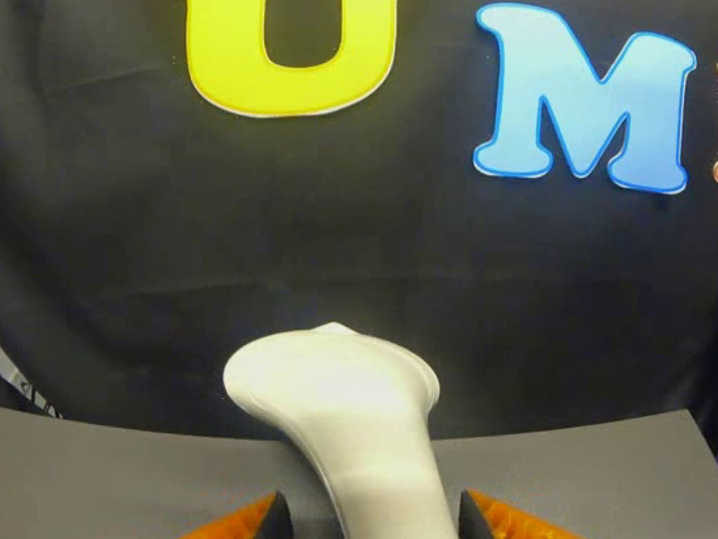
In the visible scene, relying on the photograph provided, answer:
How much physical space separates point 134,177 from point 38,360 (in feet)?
1.435

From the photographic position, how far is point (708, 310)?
2.251 ft

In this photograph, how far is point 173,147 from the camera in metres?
0.501

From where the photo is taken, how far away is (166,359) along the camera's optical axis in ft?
2.178

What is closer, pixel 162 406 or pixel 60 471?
pixel 60 471

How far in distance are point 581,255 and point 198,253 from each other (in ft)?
1.919

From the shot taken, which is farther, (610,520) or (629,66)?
(629,66)

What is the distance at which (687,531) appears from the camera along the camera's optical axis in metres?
0.133

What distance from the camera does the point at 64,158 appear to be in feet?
1.538

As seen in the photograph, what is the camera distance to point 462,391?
0.757 metres

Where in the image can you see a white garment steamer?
(360,411)

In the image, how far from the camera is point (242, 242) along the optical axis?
0.583 metres

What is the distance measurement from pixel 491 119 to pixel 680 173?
13.63 inches

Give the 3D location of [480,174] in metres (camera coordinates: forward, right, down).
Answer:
(0.566, 0.166, -0.154)

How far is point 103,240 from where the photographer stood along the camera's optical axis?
54.2 centimetres

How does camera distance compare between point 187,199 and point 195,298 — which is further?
point 195,298

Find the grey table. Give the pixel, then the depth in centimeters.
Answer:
(46, 474), 16.0 centimeters

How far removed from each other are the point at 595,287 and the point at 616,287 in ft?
0.148

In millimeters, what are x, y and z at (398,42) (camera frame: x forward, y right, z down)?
(473, 46, -334)
